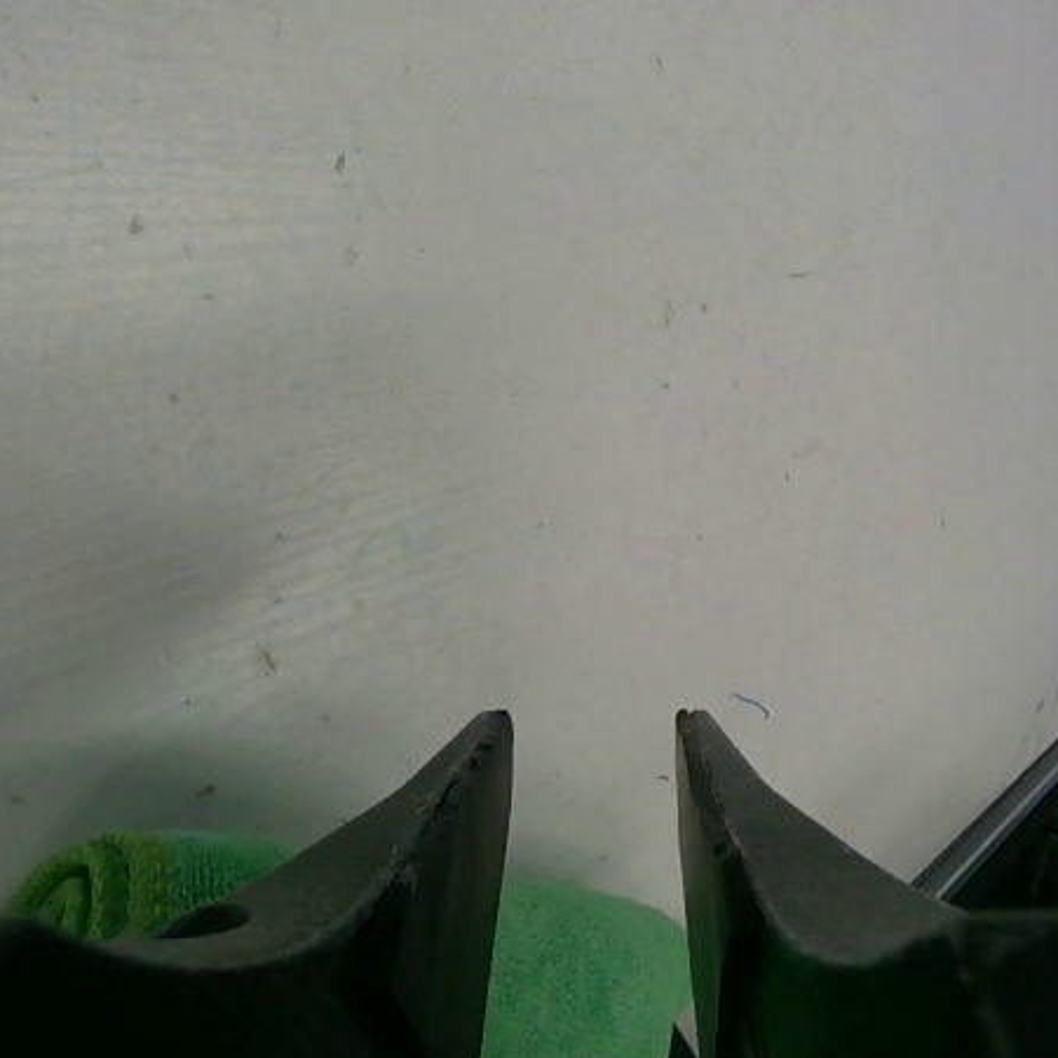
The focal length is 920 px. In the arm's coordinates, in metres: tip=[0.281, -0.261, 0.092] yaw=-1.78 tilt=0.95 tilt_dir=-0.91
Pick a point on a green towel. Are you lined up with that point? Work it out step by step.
Green towel: pixel (592, 962)
Where the gripper would land if lowered straight down: (360, 631)
Offset right in the image: about 0.028 m
Offset up in the image: about -0.072 m
Image right, in the arm's axes = (cos(yaw), sin(yaw)) = (cos(-1.78), sin(-1.78)) = (-0.208, -0.978)
Image up, in the arm's axes = (-sin(yaw), cos(yaw)) = (0.978, -0.208)
Move = offset right * image right + offset up * image up = 0.028 * (-0.208, -0.978) + (-0.072) * (0.978, -0.208) = (-0.076, -0.012) m
Goal = tip + move = (0.281, -0.261) + (-0.076, -0.012) = (0.205, -0.273) m
Length of the move = sqrt((-0.076)^2 + (-0.012)^2) = 0.077 m
Lined up (within 0.02 m)? 0.077 >= 0.02, so no
